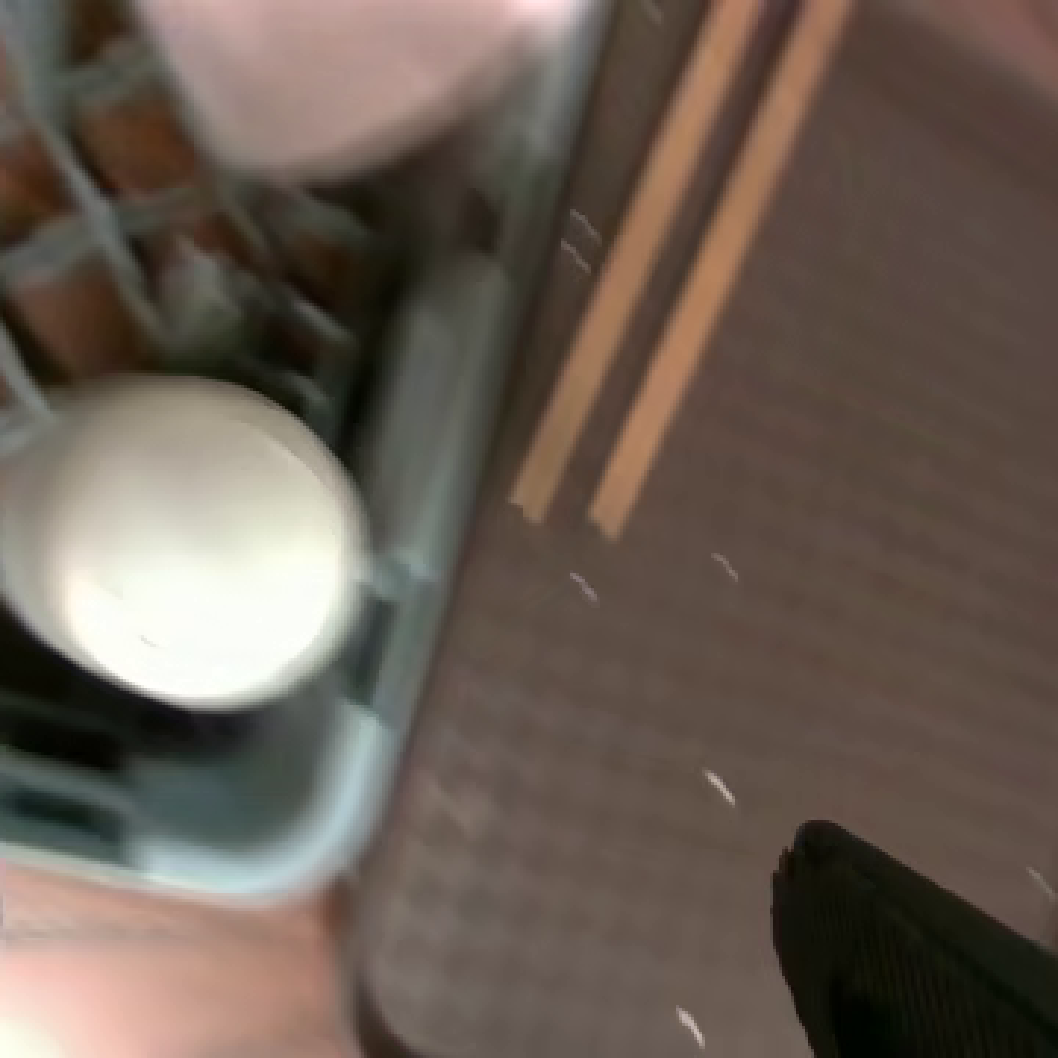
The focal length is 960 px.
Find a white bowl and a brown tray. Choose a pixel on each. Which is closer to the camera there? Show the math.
White bowl: pixel (177, 533), depth ~ 16.7 cm
Brown tray: pixel (847, 642), depth ~ 34.2 cm
Compare the depths: 16.7 < 34.2
Closer: white bowl
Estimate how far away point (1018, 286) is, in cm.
37.8
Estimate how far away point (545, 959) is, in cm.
29.7
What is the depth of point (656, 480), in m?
0.32
